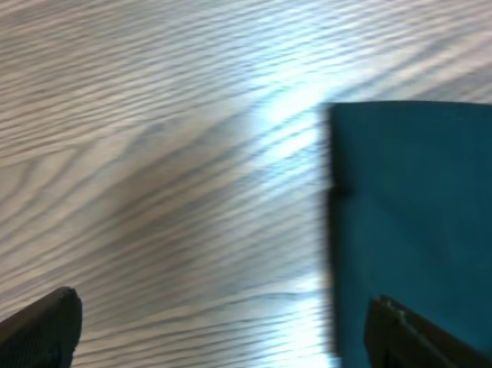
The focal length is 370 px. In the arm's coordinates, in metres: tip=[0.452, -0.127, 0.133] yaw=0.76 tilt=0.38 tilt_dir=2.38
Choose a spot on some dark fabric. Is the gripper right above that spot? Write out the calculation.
Dark fabric: pixel (457, 193)
Spot straight below the gripper: (228, 215)
Offset right in the picture: about 0.142 m
Offset up in the picture: about 0.016 m
Picture right, in the arm's axes = (cos(yaw), sin(yaw)) = (cos(0.76), sin(0.76)) = (0.725, 0.689)
Picture up, in the arm's axes = (-sin(yaw), cos(yaw)) = (-0.689, 0.725)
Move = offset right * picture right + offset up * picture up = 0.142 * (0.725, 0.689) + 0.016 * (-0.689, 0.725) = (0.092, 0.109) m
Target = tip + move = (0.452, -0.127) + (0.092, 0.109) = (0.544, -0.018) m
Distance to move = sqrt(0.092^2 + 0.109^2) = 0.143 m
Lined up (within 0.02 m)? 0.143 >= 0.02, so no
